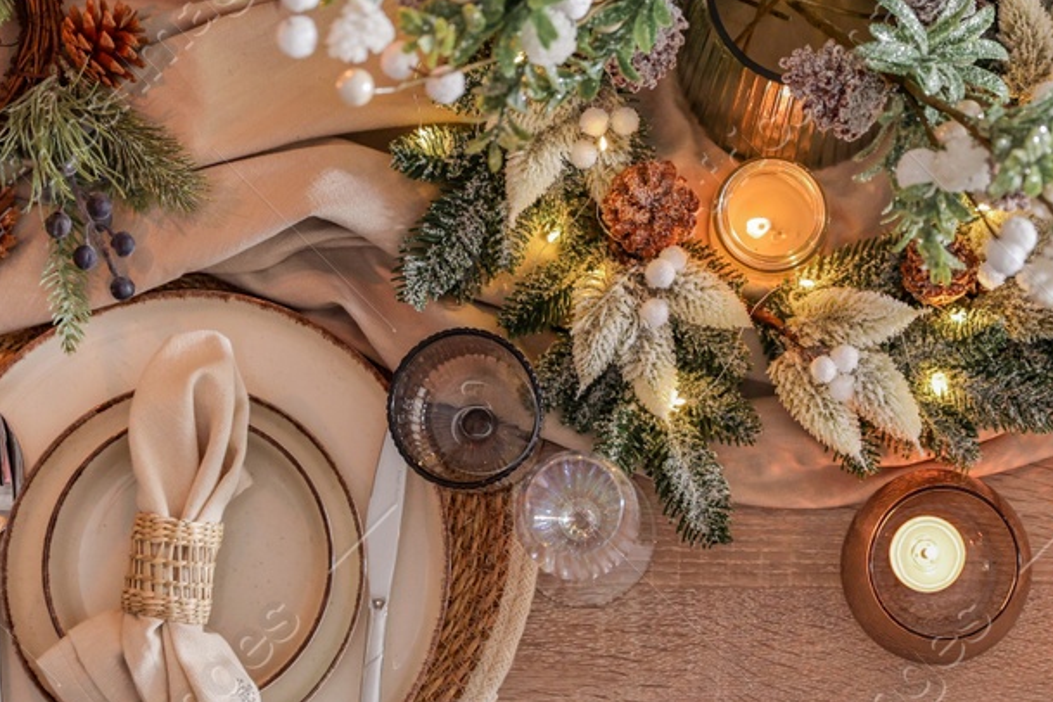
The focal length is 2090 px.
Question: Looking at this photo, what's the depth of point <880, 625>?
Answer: around 108.1 centimeters

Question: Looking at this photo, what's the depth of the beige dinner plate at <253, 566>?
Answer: around 109.5 centimeters

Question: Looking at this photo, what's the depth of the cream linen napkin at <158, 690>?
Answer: around 104.5 centimeters

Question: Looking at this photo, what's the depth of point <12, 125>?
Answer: around 108.9 centimeters

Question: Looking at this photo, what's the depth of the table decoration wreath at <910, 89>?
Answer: around 95.6 centimeters

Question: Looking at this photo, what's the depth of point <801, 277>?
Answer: around 105.6 centimeters

